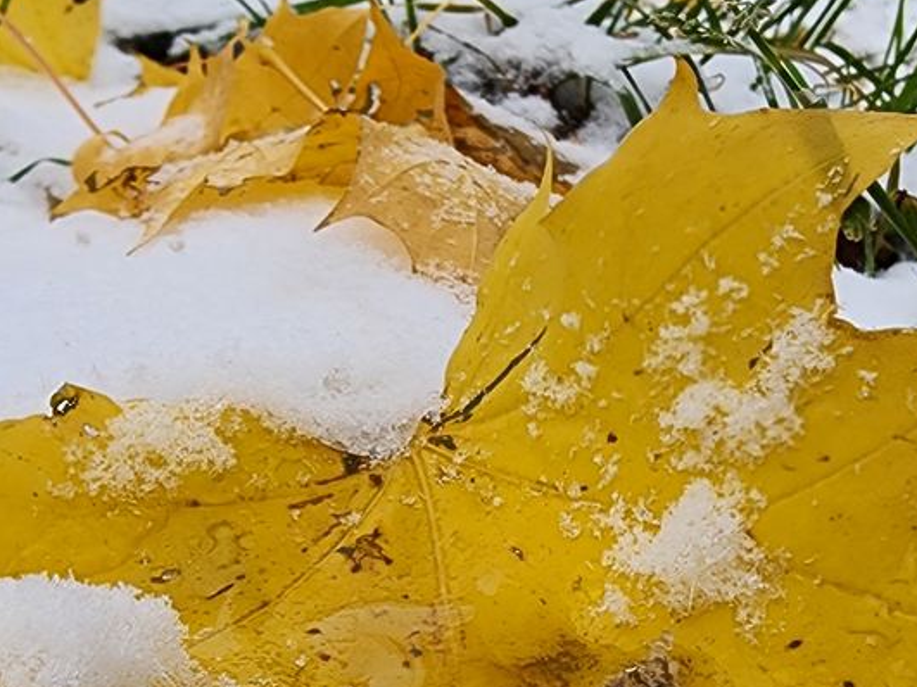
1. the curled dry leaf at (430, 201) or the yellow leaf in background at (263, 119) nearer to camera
the curled dry leaf
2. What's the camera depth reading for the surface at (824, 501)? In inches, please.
about 8.0 in
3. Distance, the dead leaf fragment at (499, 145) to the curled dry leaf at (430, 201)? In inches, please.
about 2.9 in
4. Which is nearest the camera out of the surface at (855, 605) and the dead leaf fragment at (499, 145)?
the surface at (855, 605)
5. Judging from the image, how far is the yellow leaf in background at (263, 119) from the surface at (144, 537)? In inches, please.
about 6.0 in
